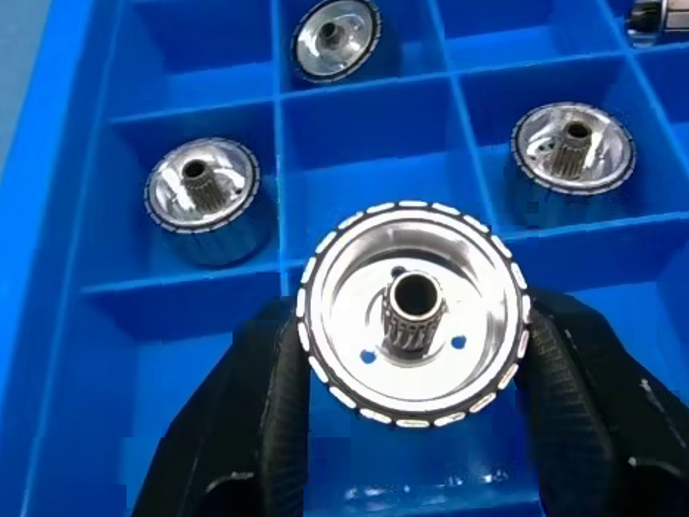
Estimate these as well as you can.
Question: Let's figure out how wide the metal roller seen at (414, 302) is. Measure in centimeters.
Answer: I'd estimate 3.9 cm.

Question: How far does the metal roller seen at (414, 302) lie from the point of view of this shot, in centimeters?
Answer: Somewhere near 9.6 cm.

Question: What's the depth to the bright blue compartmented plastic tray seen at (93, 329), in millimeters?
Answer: The camera is 141 mm from the bright blue compartmented plastic tray seen at (93, 329).

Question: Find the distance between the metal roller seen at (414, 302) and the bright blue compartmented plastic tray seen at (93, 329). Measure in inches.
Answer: I'd say 3.4 in.

